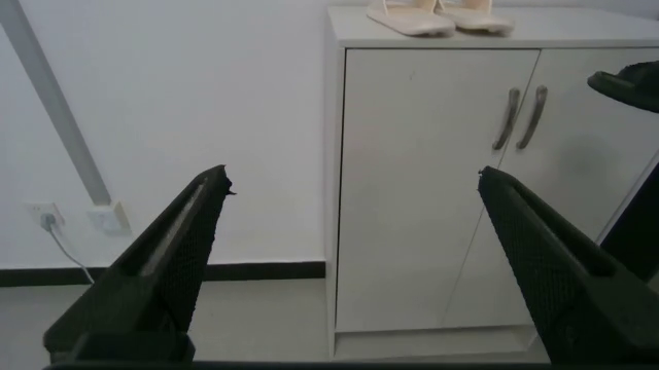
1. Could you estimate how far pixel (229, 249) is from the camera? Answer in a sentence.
It's roughly 0.882 metres from the lens.
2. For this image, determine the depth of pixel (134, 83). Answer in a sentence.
It's about 0.636 metres away.
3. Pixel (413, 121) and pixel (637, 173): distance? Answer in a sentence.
They're about 0.376 metres apart.
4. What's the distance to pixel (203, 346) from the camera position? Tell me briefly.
Estimated at 0.798 metres.
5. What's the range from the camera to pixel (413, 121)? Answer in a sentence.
It's roughly 0.429 metres from the lens.
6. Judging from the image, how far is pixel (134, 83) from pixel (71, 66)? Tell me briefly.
About 0.107 metres.
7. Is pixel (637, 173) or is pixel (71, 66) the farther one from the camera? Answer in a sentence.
That's pixel (71, 66).
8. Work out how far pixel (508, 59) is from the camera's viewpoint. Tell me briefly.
0.395 metres, roughly.
